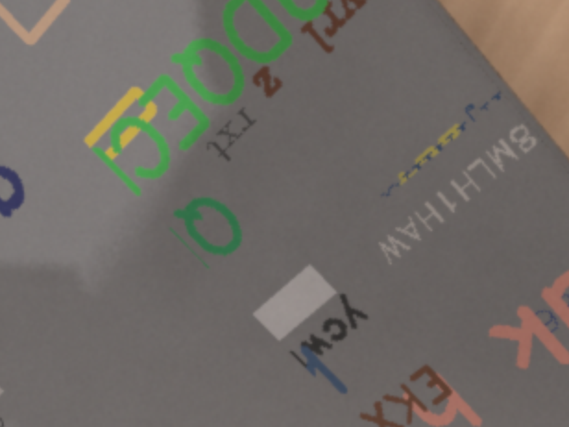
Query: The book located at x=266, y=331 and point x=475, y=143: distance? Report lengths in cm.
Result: 4.4
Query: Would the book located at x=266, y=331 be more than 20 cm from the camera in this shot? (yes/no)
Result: No
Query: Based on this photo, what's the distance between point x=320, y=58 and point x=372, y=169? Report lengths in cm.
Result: 1.7
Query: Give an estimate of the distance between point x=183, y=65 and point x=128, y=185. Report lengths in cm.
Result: 2.0
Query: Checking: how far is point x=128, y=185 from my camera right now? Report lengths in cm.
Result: 12.0
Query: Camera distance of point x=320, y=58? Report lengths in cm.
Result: 10.8
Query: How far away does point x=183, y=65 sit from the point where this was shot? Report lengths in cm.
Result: 11.3
